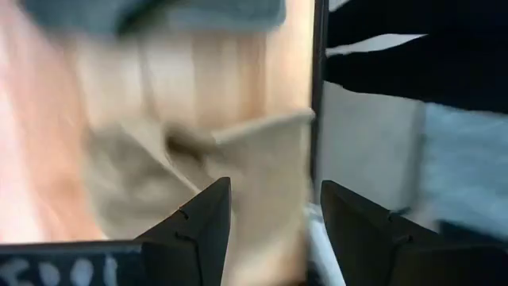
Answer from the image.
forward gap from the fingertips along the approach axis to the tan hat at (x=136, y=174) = 10.2 cm
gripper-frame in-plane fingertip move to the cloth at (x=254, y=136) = left: 1.3 cm, down: 3.2 cm
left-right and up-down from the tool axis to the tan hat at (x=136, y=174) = left: 11.4 cm, down: 4.3 cm
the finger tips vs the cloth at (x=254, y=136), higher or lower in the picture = lower
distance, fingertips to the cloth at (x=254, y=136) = 17.6 cm
